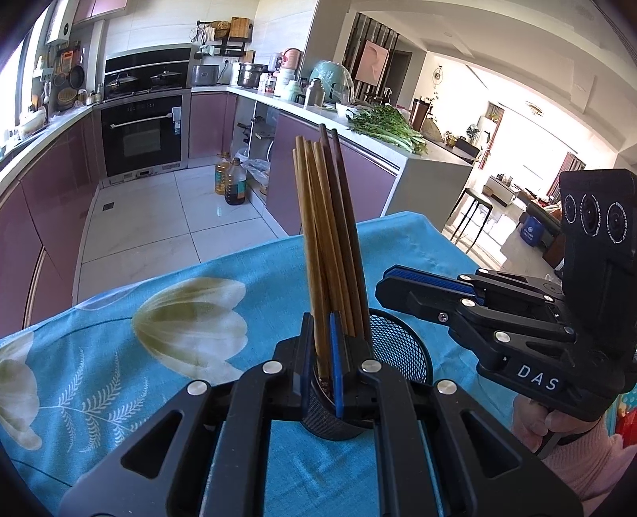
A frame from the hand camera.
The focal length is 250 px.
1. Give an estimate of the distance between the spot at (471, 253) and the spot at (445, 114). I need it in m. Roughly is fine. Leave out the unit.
3.3
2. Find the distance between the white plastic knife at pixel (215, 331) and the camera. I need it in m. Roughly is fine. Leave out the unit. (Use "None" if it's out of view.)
None
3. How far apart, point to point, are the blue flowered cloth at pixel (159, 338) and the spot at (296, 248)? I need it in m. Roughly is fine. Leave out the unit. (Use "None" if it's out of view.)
0.2
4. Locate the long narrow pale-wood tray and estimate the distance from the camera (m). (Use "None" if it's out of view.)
None
